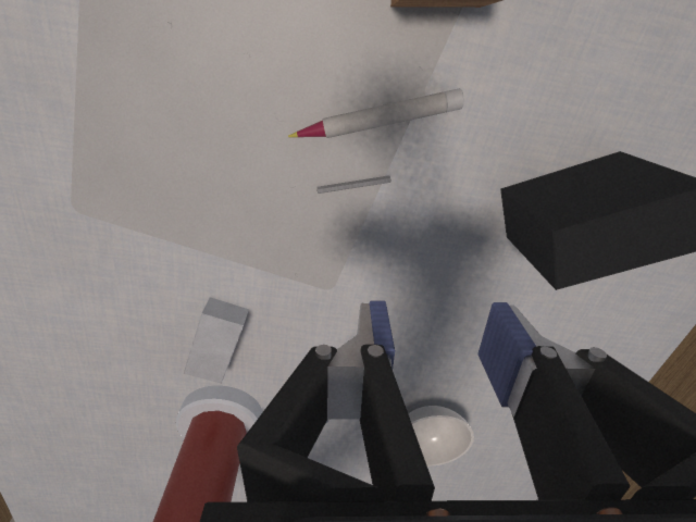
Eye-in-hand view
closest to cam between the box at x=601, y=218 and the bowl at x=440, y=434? The box, by the look of it.
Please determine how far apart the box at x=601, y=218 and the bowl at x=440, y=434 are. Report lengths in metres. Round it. Best guess: 0.32 m.
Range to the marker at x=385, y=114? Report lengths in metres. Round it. Approximately 0.25 m.
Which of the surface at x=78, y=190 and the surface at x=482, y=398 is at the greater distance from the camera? The surface at x=482, y=398 is deeper.
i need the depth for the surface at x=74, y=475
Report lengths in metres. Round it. 0.47 m or so.
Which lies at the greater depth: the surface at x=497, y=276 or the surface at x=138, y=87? It would be the surface at x=497, y=276.
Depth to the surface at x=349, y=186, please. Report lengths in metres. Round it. Close to 0.29 m.
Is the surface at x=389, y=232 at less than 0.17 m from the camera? no
